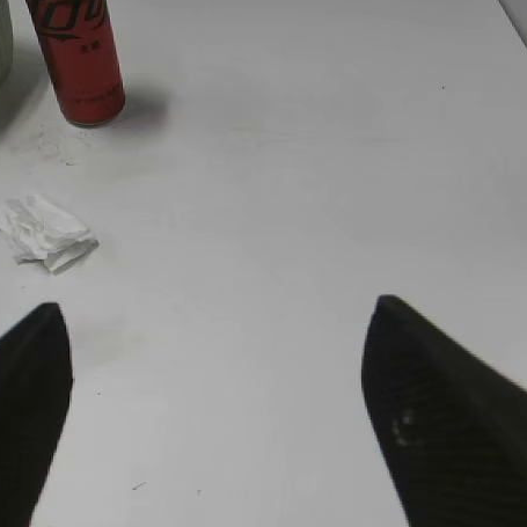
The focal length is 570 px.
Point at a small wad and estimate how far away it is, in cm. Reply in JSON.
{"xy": [41, 232], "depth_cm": 37.9}
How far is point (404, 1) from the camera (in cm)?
55.5
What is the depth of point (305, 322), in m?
0.34
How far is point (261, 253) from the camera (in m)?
0.38
